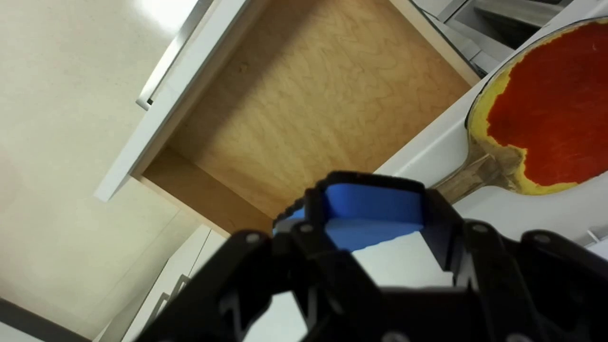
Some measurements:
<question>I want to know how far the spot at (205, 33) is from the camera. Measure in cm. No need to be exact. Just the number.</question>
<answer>34</answer>
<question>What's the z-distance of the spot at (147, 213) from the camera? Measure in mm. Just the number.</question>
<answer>1552</answer>
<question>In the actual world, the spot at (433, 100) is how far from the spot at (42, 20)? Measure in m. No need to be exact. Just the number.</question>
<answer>1.28</answer>
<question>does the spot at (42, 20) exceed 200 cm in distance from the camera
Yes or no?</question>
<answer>no</answer>
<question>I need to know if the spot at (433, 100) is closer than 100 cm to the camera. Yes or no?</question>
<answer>yes</answer>
